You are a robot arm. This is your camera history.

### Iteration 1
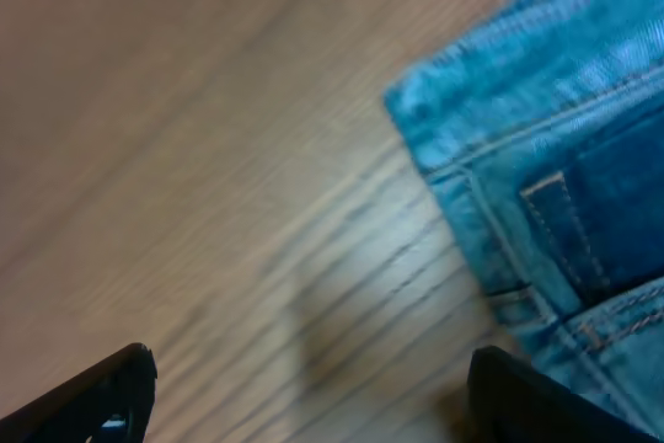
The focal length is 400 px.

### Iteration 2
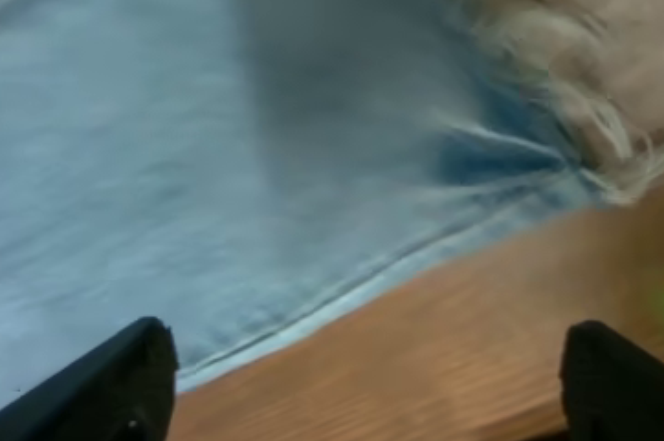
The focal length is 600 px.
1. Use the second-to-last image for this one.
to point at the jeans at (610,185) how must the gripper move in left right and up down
Translate 9.2 cm to the right and 3.0 cm up.
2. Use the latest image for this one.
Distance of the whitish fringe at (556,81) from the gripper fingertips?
I estimate 8.2 cm.
